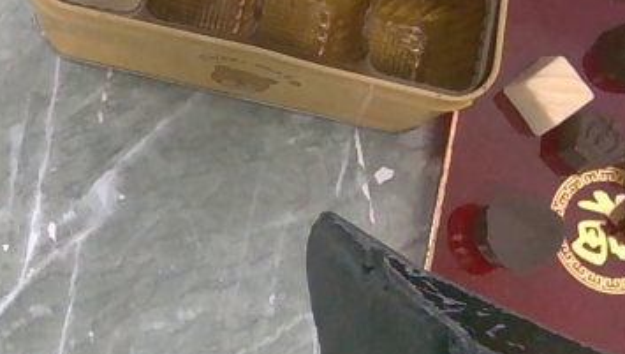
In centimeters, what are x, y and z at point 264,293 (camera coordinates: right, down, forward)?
(-2.1, 4.8, 32.4)

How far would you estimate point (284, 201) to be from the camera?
1.091 ft

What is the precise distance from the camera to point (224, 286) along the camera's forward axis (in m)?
0.320

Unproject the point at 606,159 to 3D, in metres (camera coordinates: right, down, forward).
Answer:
(0.122, -0.008, 0.360)

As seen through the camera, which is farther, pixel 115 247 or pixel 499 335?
pixel 115 247

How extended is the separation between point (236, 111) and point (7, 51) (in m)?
0.103

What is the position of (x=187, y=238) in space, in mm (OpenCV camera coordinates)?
(-53, 26, 318)

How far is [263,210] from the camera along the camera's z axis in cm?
32.9

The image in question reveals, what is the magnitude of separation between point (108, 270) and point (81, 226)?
0.84 inches

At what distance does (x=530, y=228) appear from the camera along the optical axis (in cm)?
33.9

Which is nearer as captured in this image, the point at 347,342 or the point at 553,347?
the point at 553,347

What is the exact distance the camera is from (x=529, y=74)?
1.184 feet

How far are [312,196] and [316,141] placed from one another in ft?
0.079

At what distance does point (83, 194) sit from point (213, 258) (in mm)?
61

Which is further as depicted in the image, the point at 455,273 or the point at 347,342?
the point at 455,273

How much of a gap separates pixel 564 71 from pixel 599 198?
2.31 inches

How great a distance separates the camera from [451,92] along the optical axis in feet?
0.977

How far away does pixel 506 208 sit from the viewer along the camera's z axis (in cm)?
33.8

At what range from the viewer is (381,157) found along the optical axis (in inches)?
13.68

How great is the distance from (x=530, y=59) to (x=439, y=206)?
9.2cm

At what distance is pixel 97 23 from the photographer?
27.3cm

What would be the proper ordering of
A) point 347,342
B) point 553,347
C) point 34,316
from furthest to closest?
point 34,316
point 347,342
point 553,347

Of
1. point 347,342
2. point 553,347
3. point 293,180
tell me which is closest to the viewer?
point 553,347
